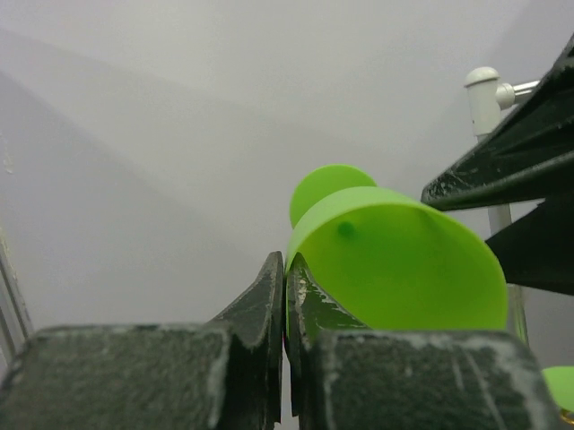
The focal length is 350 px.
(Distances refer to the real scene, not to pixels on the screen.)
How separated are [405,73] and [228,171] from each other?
1.036 feet

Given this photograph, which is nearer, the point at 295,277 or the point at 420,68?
the point at 295,277

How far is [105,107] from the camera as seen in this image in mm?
520

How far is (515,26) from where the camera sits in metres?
0.55

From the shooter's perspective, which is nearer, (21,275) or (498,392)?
(498,392)

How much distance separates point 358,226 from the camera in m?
0.18

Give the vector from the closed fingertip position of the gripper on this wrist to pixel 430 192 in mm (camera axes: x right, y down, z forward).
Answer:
(66, -29, 11)

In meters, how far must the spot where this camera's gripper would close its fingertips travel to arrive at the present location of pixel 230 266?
0.42

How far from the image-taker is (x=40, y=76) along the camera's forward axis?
509mm

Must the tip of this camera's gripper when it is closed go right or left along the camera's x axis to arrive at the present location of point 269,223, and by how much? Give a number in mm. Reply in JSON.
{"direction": "left", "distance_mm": 34}

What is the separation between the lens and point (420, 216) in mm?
145

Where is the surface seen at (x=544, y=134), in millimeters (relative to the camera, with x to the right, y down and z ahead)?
(101, -32, 139)

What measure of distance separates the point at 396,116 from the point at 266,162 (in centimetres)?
21.7

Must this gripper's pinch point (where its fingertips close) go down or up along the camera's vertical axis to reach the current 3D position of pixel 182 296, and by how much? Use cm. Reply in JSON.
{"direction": "down", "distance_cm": 11.2}

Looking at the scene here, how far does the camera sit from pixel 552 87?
0.503 ft

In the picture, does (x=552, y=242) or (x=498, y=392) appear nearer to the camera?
(x=498, y=392)

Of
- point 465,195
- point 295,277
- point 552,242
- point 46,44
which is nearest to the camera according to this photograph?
point 295,277

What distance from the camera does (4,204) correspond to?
1.729 ft

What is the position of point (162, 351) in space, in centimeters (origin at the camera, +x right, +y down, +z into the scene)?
(-1.2, 1.3, 3.3)

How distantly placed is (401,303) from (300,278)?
3.01 inches

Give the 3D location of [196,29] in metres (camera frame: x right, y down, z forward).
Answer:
(-0.142, -0.276, 0.516)

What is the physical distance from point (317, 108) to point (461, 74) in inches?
9.42

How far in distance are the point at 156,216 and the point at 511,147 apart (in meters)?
0.50

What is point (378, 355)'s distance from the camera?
0.03 metres

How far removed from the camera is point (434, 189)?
0.16m

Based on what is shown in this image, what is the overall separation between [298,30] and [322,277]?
469 mm

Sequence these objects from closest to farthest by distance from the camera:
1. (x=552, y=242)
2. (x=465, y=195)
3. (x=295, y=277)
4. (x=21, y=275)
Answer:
(x=295, y=277), (x=465, y=195), (x=552, y=242), (x=21, y=275)
